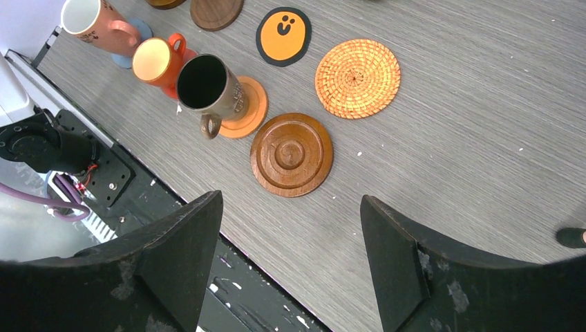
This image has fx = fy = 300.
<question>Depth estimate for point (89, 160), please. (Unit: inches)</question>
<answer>17.8 in</answer>
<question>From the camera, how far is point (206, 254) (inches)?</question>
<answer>5.0 in</answer>
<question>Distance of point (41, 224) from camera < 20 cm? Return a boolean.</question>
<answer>false</answer>
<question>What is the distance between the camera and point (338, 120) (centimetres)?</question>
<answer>38.2 cm</answer>
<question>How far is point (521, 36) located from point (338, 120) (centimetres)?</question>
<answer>22.8 cm</answer>
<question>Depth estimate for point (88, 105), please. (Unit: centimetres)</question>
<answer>50.4 cm</answer>
